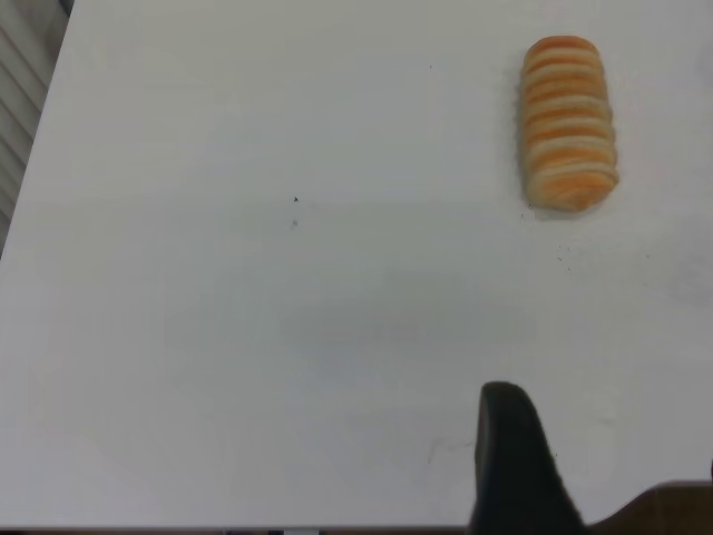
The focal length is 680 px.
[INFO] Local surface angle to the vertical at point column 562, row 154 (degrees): 74 degrees
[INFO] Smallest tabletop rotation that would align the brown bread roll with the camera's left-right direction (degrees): 86 degrees
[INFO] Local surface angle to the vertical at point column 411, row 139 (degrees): 90 degrees
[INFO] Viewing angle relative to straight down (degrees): 27 degrees
